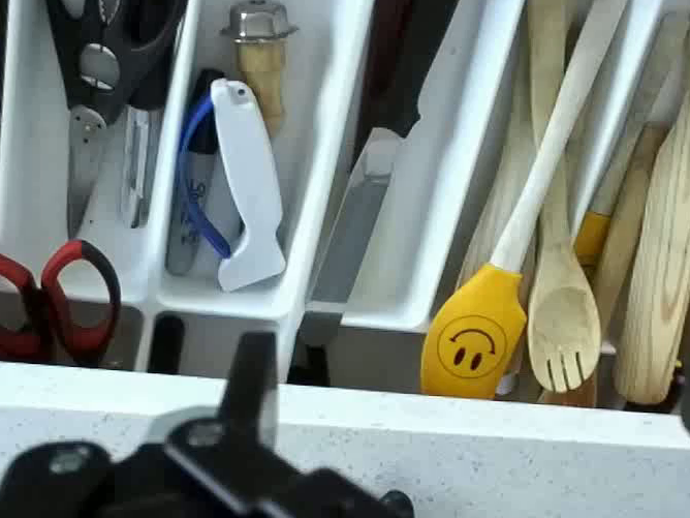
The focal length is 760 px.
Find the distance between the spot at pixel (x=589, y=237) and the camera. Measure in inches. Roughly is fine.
22 in.
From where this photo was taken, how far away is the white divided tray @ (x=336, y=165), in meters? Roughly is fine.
0.48 m.
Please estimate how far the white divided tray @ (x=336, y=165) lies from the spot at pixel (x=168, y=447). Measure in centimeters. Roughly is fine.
38 cm.
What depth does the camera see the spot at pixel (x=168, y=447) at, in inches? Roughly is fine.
4 in.
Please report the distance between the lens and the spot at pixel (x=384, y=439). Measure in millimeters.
428 mm.
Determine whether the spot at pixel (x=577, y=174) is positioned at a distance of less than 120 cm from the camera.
Yes.
